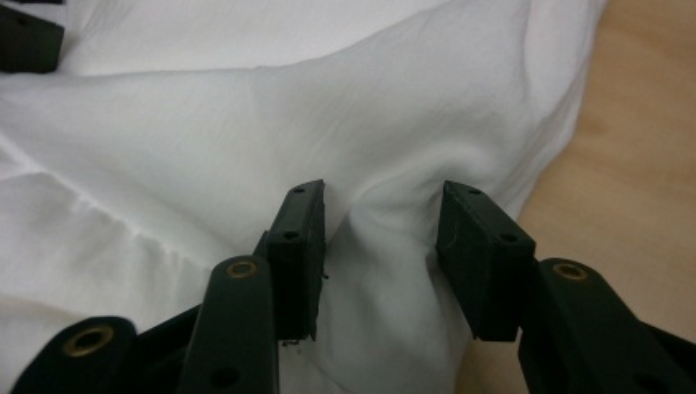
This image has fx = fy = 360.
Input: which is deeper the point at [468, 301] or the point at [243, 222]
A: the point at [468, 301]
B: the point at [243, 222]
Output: B
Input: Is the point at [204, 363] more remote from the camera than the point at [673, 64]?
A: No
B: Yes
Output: A
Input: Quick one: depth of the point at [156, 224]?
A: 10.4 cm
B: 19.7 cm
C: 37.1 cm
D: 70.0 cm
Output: A
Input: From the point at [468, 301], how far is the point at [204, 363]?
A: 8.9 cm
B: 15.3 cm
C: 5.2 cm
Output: C
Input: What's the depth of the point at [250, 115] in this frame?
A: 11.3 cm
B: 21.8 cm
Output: A
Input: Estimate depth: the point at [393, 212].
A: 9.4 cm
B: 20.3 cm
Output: A
